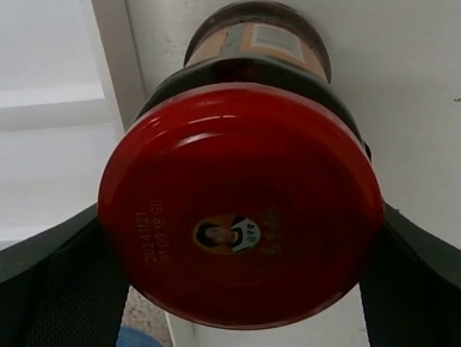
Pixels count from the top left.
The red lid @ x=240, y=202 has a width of 0.062m.
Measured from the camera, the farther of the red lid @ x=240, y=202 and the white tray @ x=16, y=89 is the white tray.
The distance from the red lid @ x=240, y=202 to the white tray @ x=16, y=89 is 0.175m.
